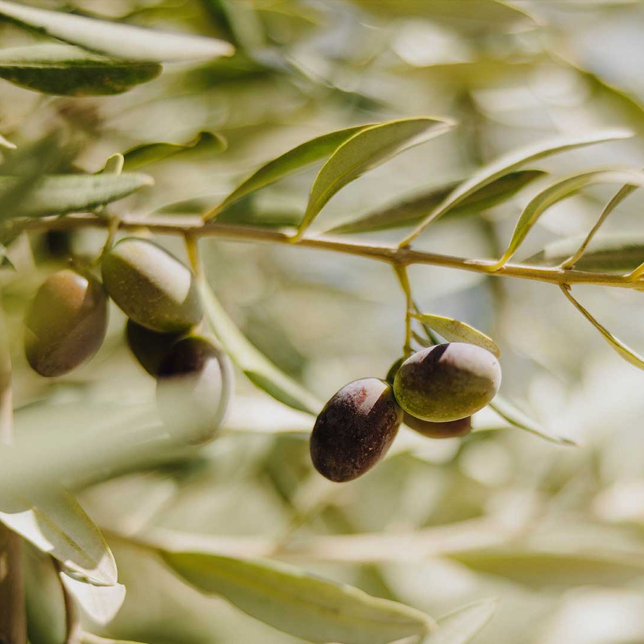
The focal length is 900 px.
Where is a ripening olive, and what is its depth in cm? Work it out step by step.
Pixel: (447, 381)
Edge pixels: (393, 391), (499, 370)
Apparent span = √((499 - 393)² + (391 - 370)²) = 108 px
Real span ≈ 2.0 cm
Depth = focal length · real span / apparent span = 900 · 2.0 / 108 = 16.7 cm
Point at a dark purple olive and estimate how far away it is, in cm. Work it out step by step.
Pixel: (354, 430)
Edge pixels: (323, 475), (386, 383)
Apparent span = √((386 - 323)² + (475 - 383)²) = 112 px
Real span ≈ 2.1 cm
Depth = focal length · real span / apparent span = 900 · 2.1 / 112 = 16.9 cm
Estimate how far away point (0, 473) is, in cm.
15.1
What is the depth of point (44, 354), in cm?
17.0
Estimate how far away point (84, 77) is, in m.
0.175
